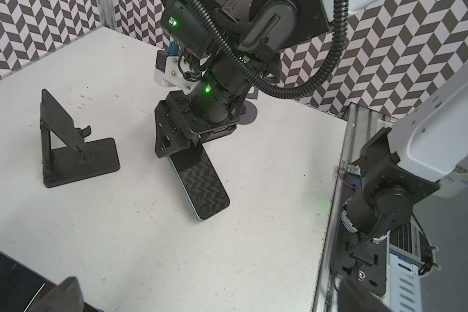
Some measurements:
For the fingers to line up with the black folding phone stand near column 80, row 161, the hand should shift 183 mm left.
Counting only the direction the gripper points, the black folding phone stand near column 80, row 161 is ahead of the jaw tips by 283 mm.
